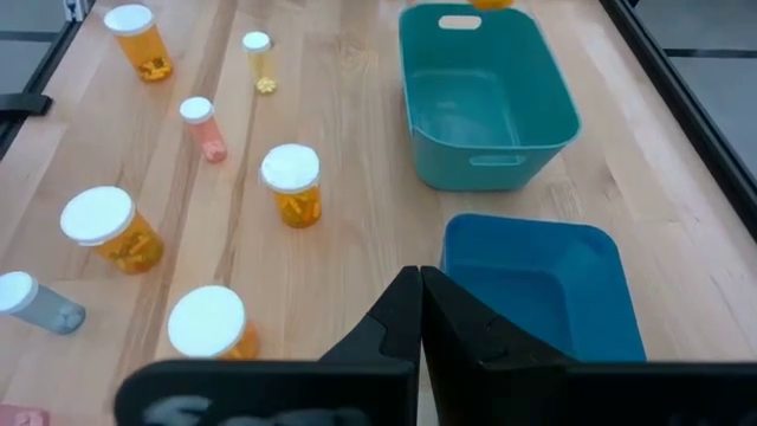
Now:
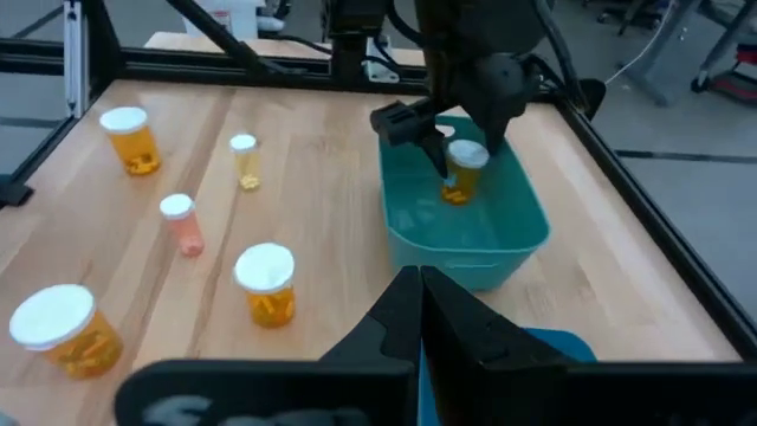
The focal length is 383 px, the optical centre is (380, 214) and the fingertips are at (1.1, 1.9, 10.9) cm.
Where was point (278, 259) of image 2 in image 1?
[303, 158]
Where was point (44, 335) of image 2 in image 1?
[92, 232]
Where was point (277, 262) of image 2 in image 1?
[302, 161]
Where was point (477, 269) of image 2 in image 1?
[501, 167]
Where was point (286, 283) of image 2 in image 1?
[313, 182]
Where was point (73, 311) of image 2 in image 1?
[115, 211]
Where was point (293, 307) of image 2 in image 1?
[320, 206]
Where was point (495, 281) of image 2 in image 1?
[519, 179]
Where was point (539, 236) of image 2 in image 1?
[569, 131]
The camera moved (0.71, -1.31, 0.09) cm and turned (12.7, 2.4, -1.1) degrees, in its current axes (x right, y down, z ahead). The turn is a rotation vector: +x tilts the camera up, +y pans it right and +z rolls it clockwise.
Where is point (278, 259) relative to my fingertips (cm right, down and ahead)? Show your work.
Match in image 1: (303, 158)
Lens distortion: small
Without the rotation = (303, 158) rotated by (-12.7, -2.4, 1.1) degrees = (287, 242)
Shift in y = 242 - 259 = -17 px
Pixels from centre = 242 - 214 = 28 px
Depth = (focal length × move down - pixels from centre × move ahead) / shift = (383 × (-1.31) - 28 × 0.09) / (-17) = (-501.73 - 2.52) / (-17) = -504.25 / (-17) = 29.7 cm
Right of the camera = (x - centre x) × depth / focal length = (278 - 380) × 29.7 / 383 = -7.9 cm
Down from the camera = (y - centre y) × depth / focal length = (259 - 214) × 29.7 / 383 = 3.5 cm
Offset = (right, down, depth) - fingertips = (-7.9, 3.5, 29.7) - (1.1, 1.9, 10.9) = (-9.0, 1.6, 18.8) cm
Would the fingertips close on that exact spot? no
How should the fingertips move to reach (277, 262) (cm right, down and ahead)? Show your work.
Match in image 1: (302, 161)
Lens distortion: small
Without the rotation = (302, 161) rotated by (-12.7, -2.4, 1.1) degrees = (286, 245)
Shift in y = 245 - 262 = -17 px
Pixels from centre = 245 - 214 = 31 px
Depth = (focal length × move down - pixels from centre × move ahead) / shift = (383 × (-1.31) - 31 × 0.09) / (-17) = (-501.73 - 2.79) / (-17) = -504.52 / (-17) = 29.7 cm
Right of the camera = (x - centre x) × depth / focal length = (277 - 380) × 29.7 / 383 = -8.0 cm
Down from the camera = (y - centre y) × depth / focal length = (262 - 214) × 29.7 / 383 = 3.7 cm
Offset = (right, down, depth) - fingertips = (-8.0, 3.7, 29.7) - (1.1, 1.9, 10.9) = (-9.1, 1.8, 18.8) cm
Would the fingertips close on that exact spot? no
